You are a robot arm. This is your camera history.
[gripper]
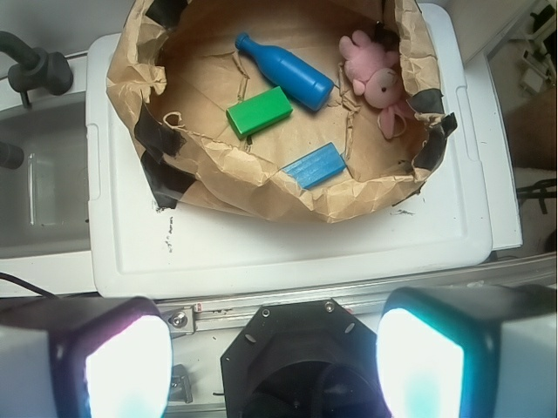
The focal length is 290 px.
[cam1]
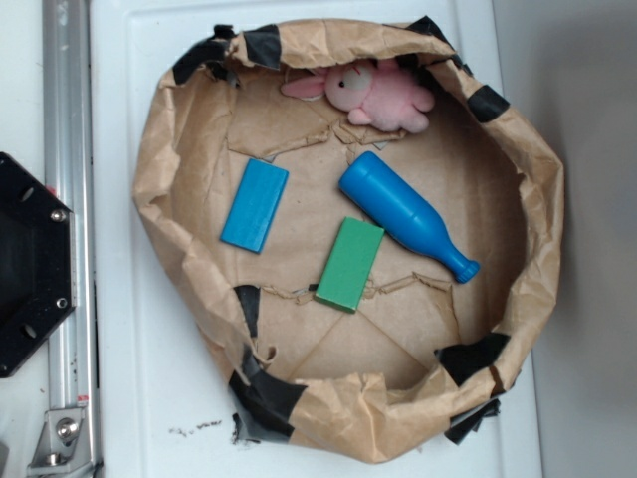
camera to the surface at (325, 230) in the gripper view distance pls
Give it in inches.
about 12.2 in
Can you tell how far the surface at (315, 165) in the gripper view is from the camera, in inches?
about 11.3 in
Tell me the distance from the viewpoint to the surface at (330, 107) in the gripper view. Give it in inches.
about 12.1 in
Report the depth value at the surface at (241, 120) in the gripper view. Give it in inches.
about 11.6 in
